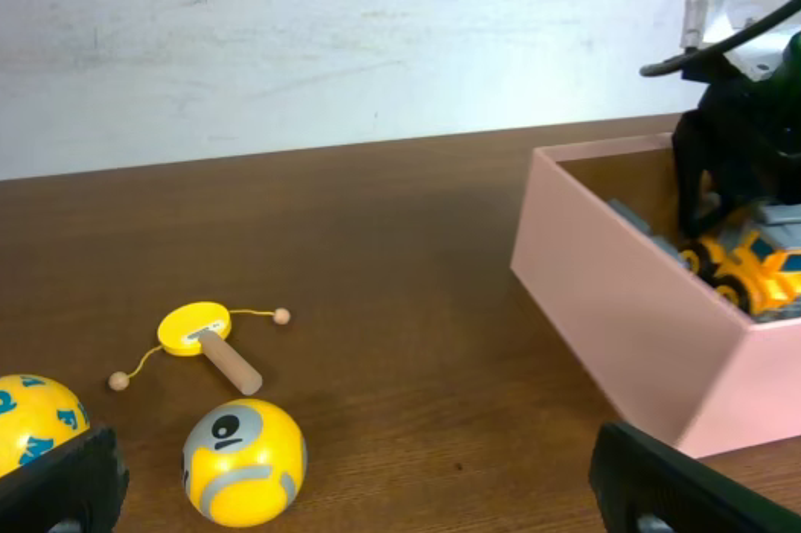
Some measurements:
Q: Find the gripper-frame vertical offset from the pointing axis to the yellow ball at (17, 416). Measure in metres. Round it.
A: The up/down move of the end effector in its own frame that lines it up with the yellow ball at (17, 416) is 0.08 m down.
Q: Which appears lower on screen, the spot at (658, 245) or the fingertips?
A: In the image, the fingertips appear lower than the spot at (658, 245).
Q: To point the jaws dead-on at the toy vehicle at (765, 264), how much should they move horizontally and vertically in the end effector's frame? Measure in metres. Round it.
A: To center the toy vehicle at (765, 264) on the tool axis, the gripper moves 0.22 m right and 0.04 m down.
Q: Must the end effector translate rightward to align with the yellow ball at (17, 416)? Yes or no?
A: no
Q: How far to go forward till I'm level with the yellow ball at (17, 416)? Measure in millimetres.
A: The forward distance from the fingertips along the gripper's axis to the yellow ball at (17, 416) is 101 mm.
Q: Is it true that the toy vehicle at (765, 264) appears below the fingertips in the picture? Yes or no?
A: No.
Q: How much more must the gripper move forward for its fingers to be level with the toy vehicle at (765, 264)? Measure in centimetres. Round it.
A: Measured along the approach axis, the fingertips are short of the toy vehicle at (765, 264) by 18 cm.
